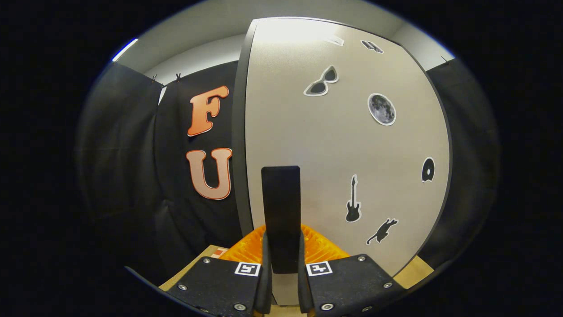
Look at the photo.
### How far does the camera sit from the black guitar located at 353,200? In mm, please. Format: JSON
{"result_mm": 145}

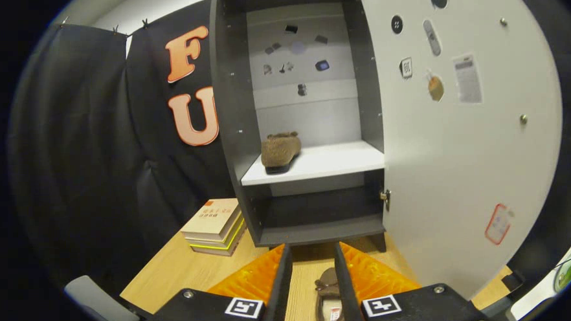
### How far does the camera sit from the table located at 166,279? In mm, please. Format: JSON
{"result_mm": 466}

